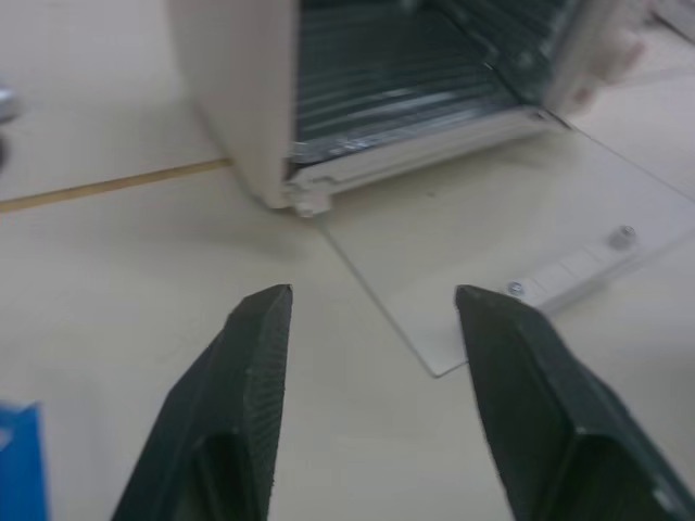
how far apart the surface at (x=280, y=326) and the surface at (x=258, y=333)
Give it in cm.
1.3 centimetres.

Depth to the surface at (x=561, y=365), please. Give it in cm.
6.6 centimetres.

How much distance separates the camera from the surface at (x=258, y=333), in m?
0.073 metres.

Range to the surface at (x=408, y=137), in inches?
11.0 inches.

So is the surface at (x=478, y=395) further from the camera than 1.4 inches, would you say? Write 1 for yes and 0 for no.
1

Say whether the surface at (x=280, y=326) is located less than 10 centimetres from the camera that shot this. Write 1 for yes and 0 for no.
1

